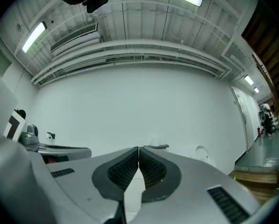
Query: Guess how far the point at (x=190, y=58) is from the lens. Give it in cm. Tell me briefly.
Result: 110.2 cm.
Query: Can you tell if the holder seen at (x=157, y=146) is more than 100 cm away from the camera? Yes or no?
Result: no
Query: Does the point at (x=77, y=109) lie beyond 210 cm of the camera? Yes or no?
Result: no
